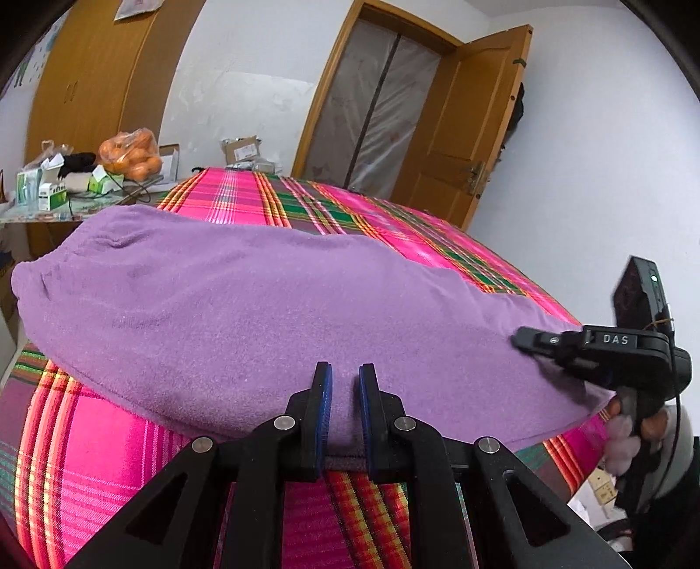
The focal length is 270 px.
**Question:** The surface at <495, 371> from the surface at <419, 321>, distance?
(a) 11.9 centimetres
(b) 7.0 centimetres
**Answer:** (b) 7.0 centimetres

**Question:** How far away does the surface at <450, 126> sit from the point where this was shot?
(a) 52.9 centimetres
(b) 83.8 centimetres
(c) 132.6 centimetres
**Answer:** (c) 132.6 centimetres

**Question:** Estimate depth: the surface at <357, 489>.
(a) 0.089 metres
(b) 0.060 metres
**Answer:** (a) 0.089 metres

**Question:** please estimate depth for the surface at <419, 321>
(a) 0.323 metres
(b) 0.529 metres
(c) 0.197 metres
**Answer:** (c) 0.197 metres

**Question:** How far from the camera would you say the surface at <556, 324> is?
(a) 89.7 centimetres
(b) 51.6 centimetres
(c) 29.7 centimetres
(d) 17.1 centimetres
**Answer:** (c) 29.7 centimetres

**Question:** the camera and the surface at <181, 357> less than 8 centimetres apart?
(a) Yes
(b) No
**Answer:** (b) No

